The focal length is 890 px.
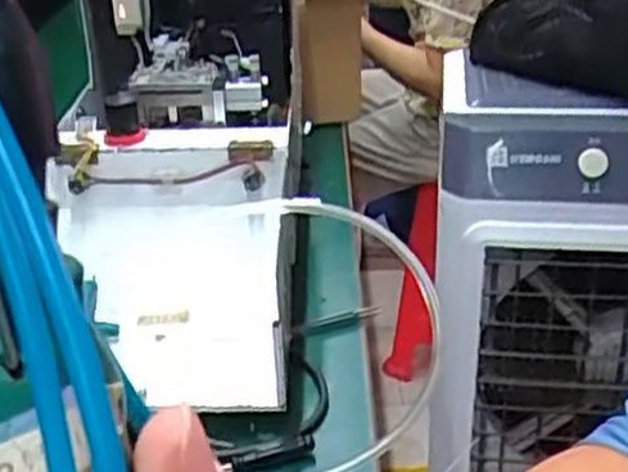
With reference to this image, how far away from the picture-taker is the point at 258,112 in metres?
0.816

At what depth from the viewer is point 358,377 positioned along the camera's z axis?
2.379 ft

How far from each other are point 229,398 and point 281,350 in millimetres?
211

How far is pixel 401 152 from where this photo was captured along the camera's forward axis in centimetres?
167.1

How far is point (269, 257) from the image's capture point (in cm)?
73.3

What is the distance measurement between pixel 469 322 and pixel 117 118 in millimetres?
387

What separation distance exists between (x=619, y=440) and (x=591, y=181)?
1.489ft

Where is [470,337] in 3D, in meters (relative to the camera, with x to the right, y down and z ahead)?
(0.155, 0.100, 0.884)

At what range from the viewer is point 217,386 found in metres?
0.806

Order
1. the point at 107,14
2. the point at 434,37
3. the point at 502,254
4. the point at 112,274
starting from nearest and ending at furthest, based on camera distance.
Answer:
1. the point at 112,274
2. the point at 502,254
3. the point at 107,14
4. the point at 434,37

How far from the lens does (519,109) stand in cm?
84.1

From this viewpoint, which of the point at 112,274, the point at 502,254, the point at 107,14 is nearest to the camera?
the point at 112,274

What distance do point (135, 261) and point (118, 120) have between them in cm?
12.9

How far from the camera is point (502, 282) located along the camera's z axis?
2.787 feet

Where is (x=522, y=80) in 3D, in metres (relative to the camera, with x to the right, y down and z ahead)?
(0.208, -0.155, 0.907)

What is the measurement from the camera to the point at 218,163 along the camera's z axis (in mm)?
765

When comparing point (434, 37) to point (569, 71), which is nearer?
point (569, 71)

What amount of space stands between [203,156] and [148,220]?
0.075 meters

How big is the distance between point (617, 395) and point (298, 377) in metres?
0.383

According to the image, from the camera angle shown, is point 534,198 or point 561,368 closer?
point 534,198

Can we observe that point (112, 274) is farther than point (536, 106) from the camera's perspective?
No

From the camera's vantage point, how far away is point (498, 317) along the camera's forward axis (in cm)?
87.0

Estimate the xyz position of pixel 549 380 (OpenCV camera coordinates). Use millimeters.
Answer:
(241, 148, 918)
